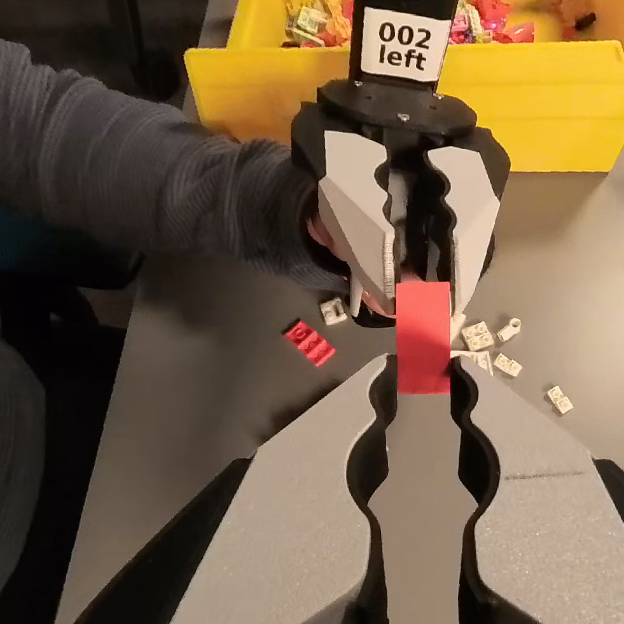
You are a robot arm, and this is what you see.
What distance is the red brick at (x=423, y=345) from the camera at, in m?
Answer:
about 0.144 meters
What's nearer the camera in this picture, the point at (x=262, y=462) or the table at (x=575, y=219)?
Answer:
the point at (x=262, y=462)
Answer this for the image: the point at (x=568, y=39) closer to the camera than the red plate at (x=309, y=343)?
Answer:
nope
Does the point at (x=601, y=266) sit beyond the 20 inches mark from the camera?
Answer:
nope
